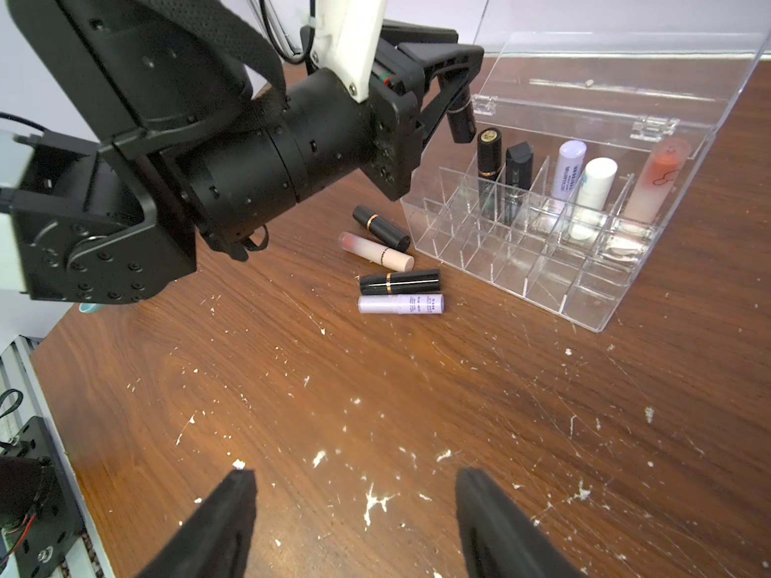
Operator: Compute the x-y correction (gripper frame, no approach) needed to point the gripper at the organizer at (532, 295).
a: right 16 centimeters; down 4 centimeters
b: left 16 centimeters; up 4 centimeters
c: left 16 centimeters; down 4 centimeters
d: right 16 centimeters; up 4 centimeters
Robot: a
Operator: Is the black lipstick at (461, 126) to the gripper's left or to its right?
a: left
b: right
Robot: b
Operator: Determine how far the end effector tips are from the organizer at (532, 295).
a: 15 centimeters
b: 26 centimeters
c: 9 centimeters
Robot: b
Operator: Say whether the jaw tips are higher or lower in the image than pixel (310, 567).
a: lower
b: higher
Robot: b
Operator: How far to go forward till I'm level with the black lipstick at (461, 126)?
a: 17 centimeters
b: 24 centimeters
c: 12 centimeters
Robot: b
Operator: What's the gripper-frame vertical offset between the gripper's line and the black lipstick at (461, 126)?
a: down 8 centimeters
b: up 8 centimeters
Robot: b
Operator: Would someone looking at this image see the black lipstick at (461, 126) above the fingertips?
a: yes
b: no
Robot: a
